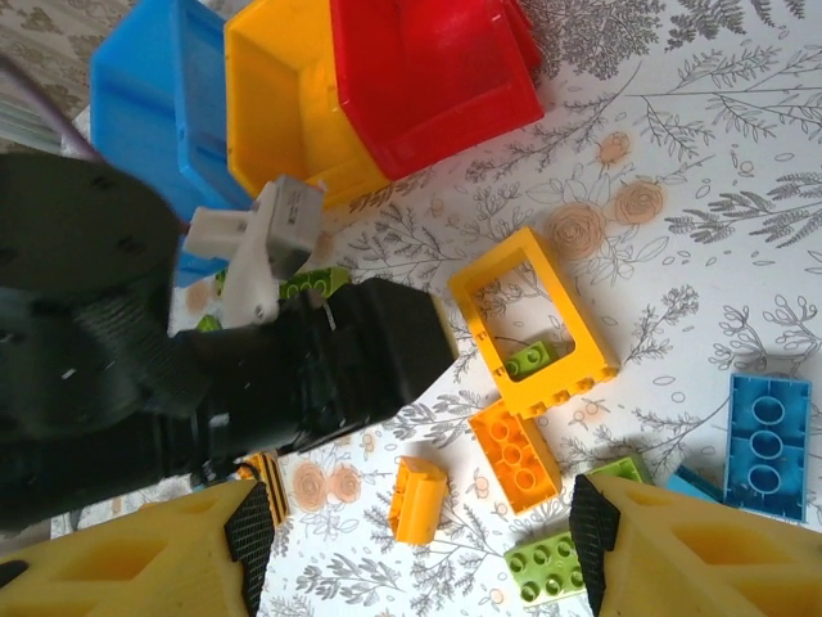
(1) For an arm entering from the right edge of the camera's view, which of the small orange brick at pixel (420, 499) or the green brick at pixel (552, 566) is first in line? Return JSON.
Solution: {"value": "the green brick"}
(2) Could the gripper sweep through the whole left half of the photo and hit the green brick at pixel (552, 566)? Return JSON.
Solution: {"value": "no"}
